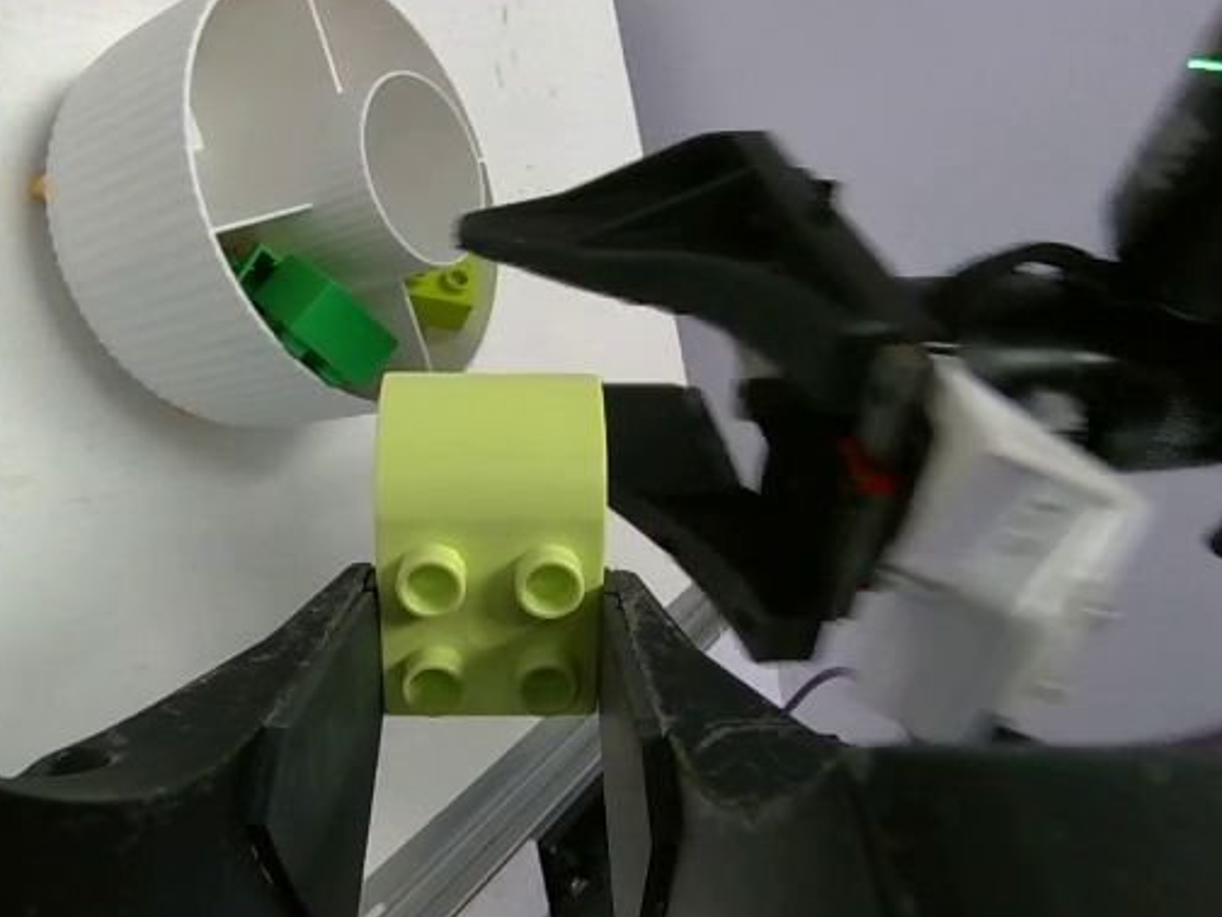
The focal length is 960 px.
The side of the image the pale green lego at (x=493, y=488) must move toward to reach the white divided dish at (x=280, y=112) is the left.
the white divided dish at (x=280, y=112) is the destination; in depth from the camera, the pale green lego at (x=493, y=488) goes farther
For the white divided dish at (x=280, y=112) versus the pale green lego at (x=493, y=488) in the camera frame, the vertical direction is up.
